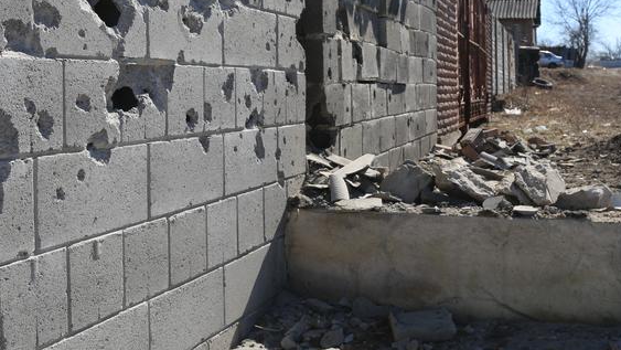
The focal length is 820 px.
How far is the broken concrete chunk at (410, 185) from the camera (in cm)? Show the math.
Opposite edges: (388, 172), (427, 193)
Real span ≈ 29.6 cm
Span in the image = √((427 − 388)² + (193 − 172)²) = 44 px
Distance = focal length × real span ÷ span in the image = 820 × 29.6 ÷ 44 = 551.6 cm
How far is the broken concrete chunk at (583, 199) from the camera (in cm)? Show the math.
Opposite edges: (556, 201), (612, 195)
Real span ≈ 34.9 cm
Span in the image = √((612 − 556)² + (201 − 195)²) = 56 px
Distance = focal length × real span ÷ span in the image = 820 × 34.9 ÷ 56 = 511.0 cm
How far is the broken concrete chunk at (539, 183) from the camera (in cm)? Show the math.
Opposite edges: (514, 183), (565, 183)
Real span ≈ 32.4 cm
Span in the image = 565 − 514 = 51 px
Distance = focal length × real span ÷ span in the image = 820 × 32.4 ÷ 51 = 520.9 cm
